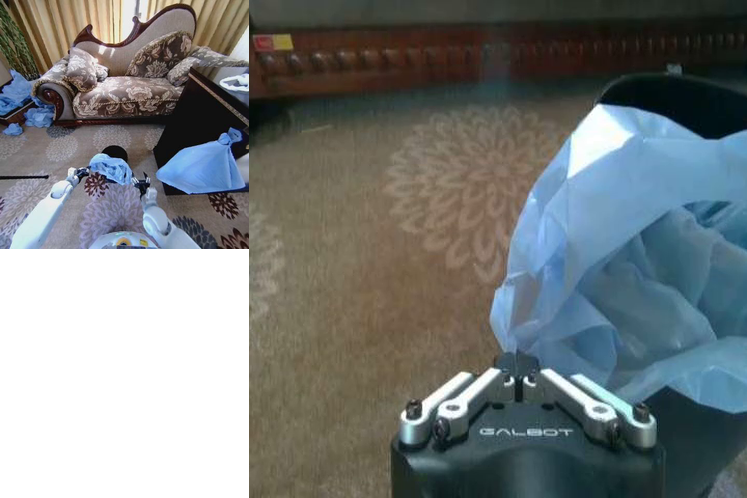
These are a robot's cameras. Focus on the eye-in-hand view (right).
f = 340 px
Looking through the camera, the spot at <318, 112> is about 0.754 meters away.
Between the spot at <513, 385> and the bag @ <650, 258>, the distance is 0.091 meters.
Seen from the camera, the bag @ <650, 258> lies at a depth of 0.183 meters.
The spot at <273, 247> appears at a camera distance of 0.510 meters.
From the viewpoint of this photo, the spot at <513, 385> is 0.155 meters away.
From the camera's viewpoint, the closer of the spot at <473, 352> and the spot at <502, 28> is the spot at <473, 352>.
Seen from the camera, the spot at <269, 59> lies at a depth of 0.575 meters.
The distance from the camera to the spot at <502, 312> is 0.217 meters.
